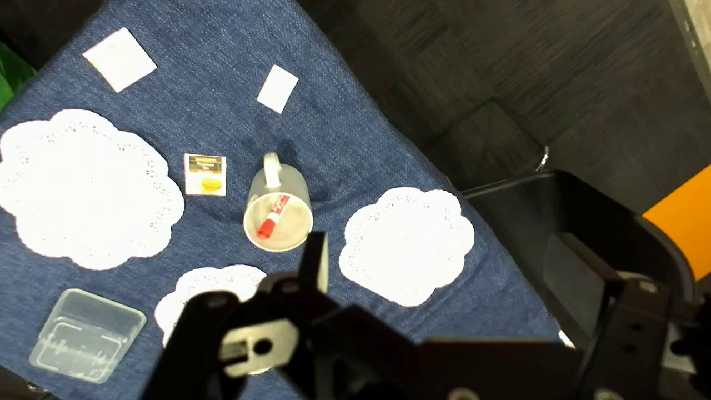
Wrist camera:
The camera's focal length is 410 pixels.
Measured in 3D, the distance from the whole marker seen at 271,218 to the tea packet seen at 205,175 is 15.3cm.
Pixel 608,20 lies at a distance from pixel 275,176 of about 149.7cm.
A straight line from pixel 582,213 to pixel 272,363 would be 108.9cm long.
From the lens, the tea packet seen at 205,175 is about 61.3cm away.
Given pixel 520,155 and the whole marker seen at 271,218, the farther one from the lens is pixel 520,155.
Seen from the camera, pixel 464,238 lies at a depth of 76.0cm.
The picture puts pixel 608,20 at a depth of 145.2cm.
